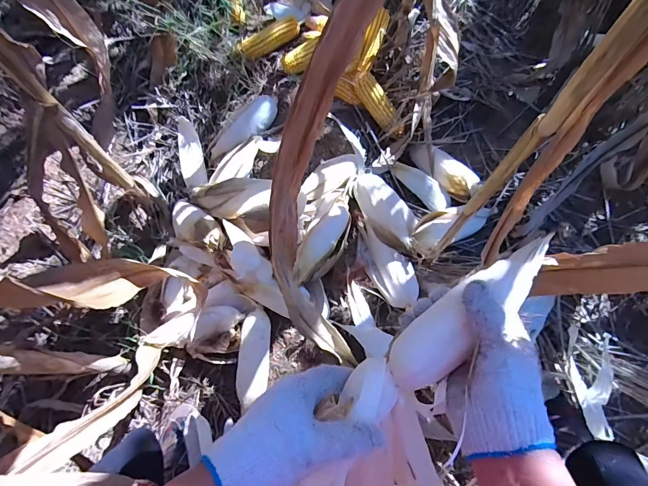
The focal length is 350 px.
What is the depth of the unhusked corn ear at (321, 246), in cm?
70.7
